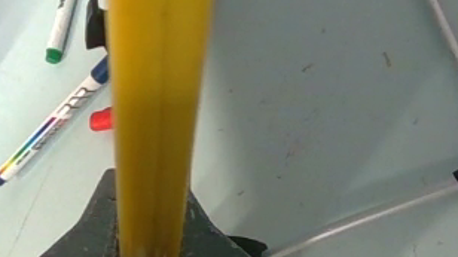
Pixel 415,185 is 0.0 centimetres above the table.
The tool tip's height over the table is 11.8 centimetres.
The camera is 21.9 centimetres above the table.
